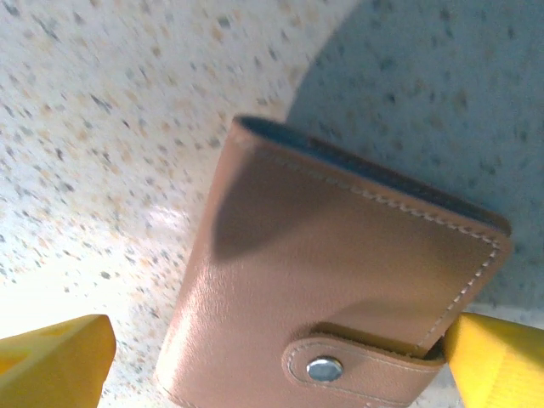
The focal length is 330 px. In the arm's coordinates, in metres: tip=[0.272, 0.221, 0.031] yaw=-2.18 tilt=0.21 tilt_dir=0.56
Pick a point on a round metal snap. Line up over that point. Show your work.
Round metal snap: at (325, 370)
Spot straight below the gripper: (278, 331)
Gap right in the picture ≈ 0.014 m
Gap up in the picture ≈ -0.010 m
Picture right, in the arm's axes = (cos(yaw), sin(yaw)) = (cos(-2.18), sin(-2.18)) = (-0.572, -0.820)
Picture up, in the arm's axes = (-sin(yaw), cos(yaw)) = (0.820, -0.572)
Move = gap right × picture right + gap up × picture up = 0.014 × (-0.572, -0.820) + (-0.010) × (0.820, -0.572) = (-0.016, -0.006) m
Goal = tip + move = (0.272, 0.221) + (-0.016, -0.006) = (0.256, 0.215) m
Distance to move = √((-0.016)² + (-0.006)²) = 0.017 m
Lined up already (within 0.02 m)? 0.017 < 0.02, so yes
